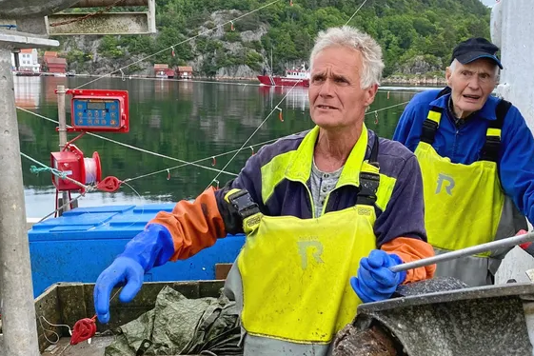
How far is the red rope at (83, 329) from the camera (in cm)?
507.4
